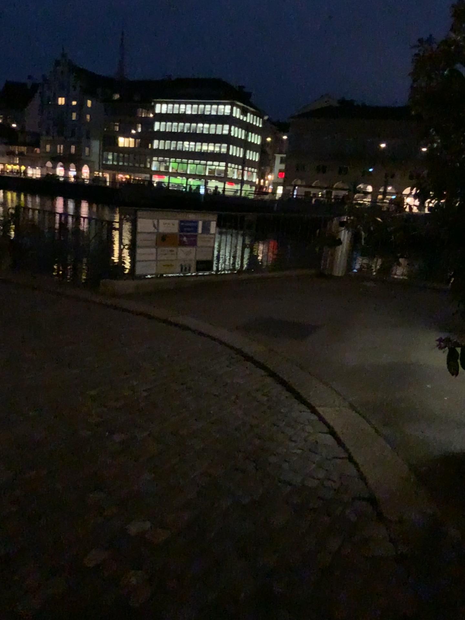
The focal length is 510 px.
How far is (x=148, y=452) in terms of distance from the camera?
2770 mm

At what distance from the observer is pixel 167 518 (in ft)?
7.15

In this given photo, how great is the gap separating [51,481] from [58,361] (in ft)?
6.32

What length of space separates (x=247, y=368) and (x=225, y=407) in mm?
969

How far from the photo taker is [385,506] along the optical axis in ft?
8.02

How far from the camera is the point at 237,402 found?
365cm

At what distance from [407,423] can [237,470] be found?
138cm

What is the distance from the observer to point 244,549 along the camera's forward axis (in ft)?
6.66

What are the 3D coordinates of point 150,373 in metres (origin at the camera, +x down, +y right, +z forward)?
(0.56, -0.65, 4.10)

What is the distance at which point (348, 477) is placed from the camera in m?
2.70

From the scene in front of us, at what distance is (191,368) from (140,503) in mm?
2103

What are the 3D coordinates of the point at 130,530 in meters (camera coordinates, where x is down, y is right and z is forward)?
(0.91, -0.40, 2.06)

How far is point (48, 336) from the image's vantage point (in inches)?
192

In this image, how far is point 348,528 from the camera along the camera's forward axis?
2.25 m

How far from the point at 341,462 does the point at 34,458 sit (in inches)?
64.1

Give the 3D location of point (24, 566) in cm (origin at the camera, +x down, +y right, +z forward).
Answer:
(93, -73, 181)

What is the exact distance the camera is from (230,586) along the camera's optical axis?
181 cm
